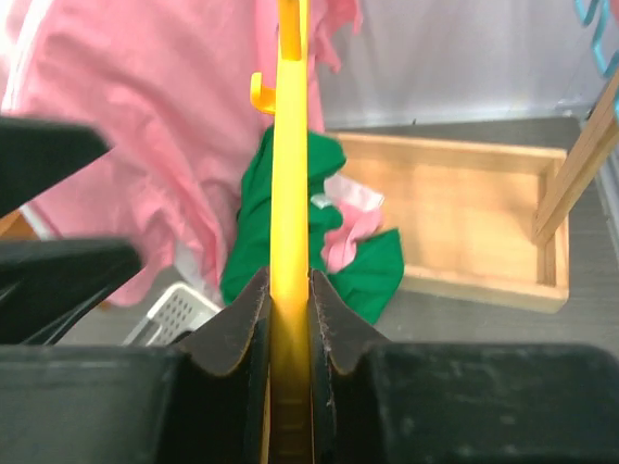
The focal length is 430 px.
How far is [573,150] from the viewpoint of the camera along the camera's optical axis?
1.566ft

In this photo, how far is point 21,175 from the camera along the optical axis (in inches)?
6.83

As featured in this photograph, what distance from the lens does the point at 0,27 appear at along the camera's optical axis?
28.3 cm

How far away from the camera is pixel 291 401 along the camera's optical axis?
0.339 feet

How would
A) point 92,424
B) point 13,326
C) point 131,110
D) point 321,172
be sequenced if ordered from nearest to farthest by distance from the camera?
point 92,424
point 13,326
point 131,110
point 321,172

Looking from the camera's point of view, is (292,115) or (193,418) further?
(292,115)

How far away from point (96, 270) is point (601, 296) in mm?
638

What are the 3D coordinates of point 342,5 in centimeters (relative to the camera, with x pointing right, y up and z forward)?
(4.0, 27.6, 51.6)

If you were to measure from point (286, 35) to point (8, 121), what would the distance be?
115 mm

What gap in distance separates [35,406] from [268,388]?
7.9 centimetres

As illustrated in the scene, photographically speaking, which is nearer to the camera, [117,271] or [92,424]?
[92,424]

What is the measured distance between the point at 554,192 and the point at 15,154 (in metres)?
0.56

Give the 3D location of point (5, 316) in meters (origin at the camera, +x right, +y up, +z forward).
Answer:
(-0.091, -0.025, 0.123)

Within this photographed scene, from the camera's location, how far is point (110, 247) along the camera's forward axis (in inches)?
5.13

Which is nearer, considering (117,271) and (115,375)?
(115,375)

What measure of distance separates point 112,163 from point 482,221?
0.52 metres

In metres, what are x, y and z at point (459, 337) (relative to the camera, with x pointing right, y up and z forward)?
(0.202, -0.141, 0.579)

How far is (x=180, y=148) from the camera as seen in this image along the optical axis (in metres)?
0.42

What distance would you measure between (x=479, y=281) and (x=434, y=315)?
0.08 metres

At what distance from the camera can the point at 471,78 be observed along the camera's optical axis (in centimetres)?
70.6

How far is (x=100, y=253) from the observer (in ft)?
0.42

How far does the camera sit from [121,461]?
0.097 feet

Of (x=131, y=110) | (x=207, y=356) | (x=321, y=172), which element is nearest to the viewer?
(x=207, y=356)
